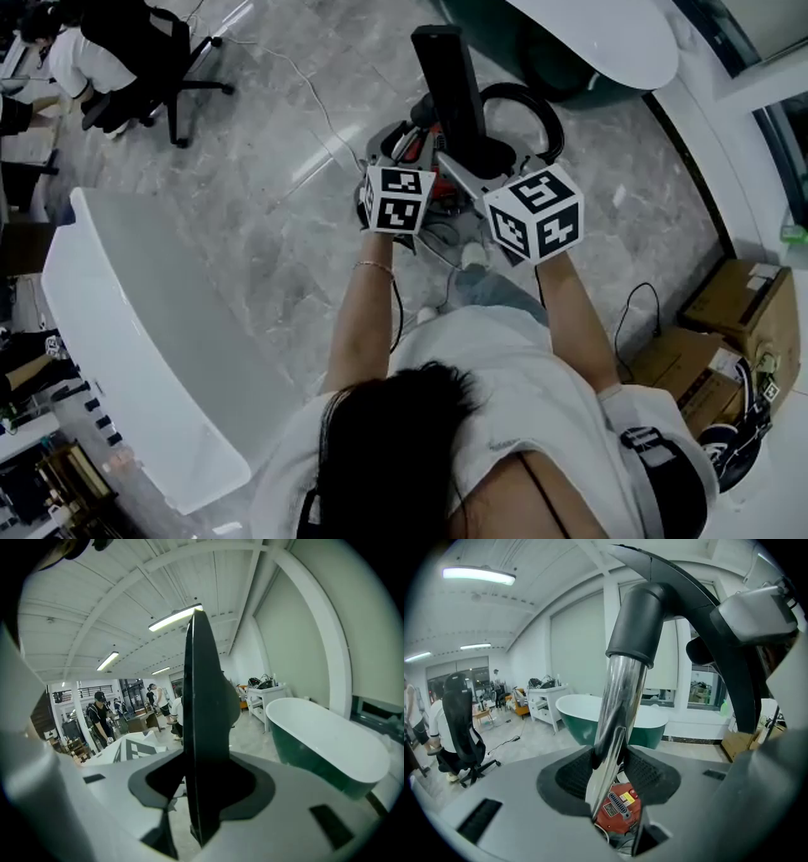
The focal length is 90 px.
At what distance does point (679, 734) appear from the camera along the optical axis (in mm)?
1105

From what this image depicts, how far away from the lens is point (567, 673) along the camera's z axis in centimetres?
189.3

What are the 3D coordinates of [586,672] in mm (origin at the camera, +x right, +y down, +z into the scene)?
(-393, -510, 1694)

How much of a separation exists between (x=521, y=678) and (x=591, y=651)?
115.46 inches

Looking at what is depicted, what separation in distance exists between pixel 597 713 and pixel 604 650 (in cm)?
101.9

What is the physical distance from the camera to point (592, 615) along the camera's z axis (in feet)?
4.450

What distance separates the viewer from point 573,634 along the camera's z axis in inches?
63.16

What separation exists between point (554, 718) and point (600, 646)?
56.16 inches

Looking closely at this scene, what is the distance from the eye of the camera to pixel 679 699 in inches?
42.13

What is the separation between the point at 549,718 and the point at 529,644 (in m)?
2.379

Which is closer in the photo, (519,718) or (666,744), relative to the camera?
(666,744)

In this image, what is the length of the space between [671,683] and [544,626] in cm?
283.2

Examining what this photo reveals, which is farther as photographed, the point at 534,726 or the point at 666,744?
the point at 534,726

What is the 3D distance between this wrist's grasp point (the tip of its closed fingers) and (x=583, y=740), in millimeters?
912

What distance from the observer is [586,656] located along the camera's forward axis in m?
1.619

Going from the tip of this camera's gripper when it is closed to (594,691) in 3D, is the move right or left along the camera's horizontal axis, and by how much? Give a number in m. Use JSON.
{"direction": "left", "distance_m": 0.249}

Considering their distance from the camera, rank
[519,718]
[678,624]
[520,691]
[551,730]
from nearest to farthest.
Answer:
[678,624] < [551,730] < [519,718] < [520,691]

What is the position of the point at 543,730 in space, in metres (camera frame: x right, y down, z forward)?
(-1.229, 0.581, 1.582)

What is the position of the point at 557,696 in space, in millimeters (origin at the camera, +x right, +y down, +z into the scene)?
(-861, -53, 1520)

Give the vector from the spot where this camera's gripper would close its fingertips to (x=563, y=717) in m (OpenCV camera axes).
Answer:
(-0.427, 0.118, 0.756)

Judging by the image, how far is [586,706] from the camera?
1349 millimetres

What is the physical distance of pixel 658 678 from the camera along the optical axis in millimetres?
1230

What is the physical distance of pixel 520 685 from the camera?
111.34 inches

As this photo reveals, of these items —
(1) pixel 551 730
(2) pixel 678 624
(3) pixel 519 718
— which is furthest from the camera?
(3) pixel 519 718

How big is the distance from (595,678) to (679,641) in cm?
138.6

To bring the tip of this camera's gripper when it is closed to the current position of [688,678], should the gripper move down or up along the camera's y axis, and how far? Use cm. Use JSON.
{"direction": "up", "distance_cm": 30.7}

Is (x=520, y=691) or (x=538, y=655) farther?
(x=520, y=691)
